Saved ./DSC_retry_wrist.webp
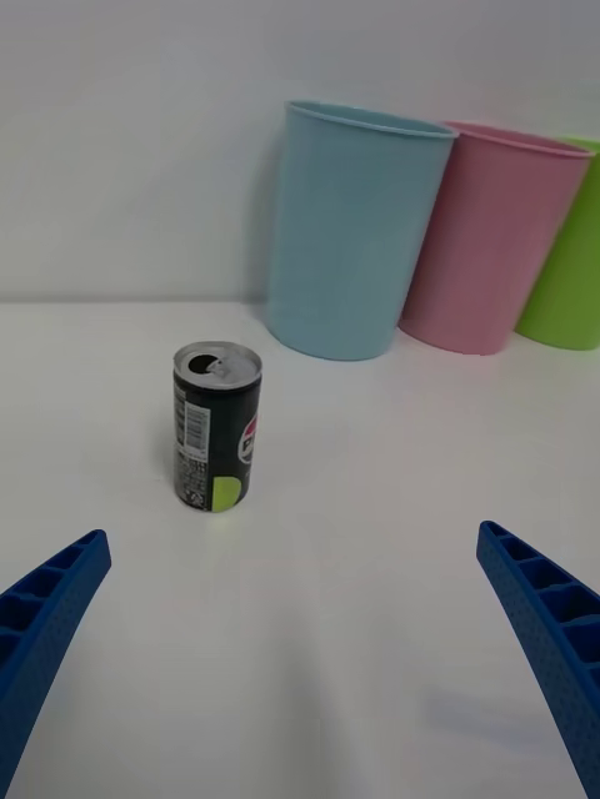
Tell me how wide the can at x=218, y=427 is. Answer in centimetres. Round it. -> 5cm
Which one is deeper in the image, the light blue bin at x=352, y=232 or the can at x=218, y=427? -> the light blue bin
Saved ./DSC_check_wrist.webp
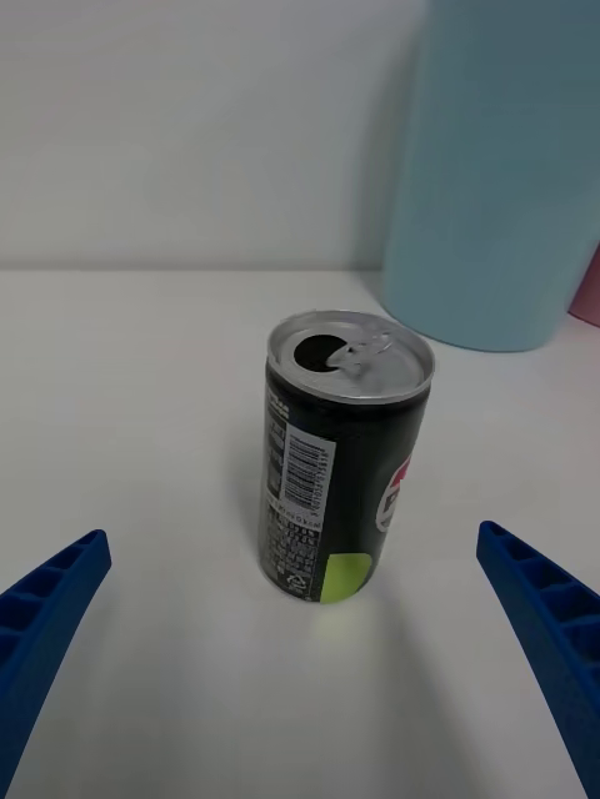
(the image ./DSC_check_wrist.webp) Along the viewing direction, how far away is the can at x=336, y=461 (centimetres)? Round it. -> 15cm
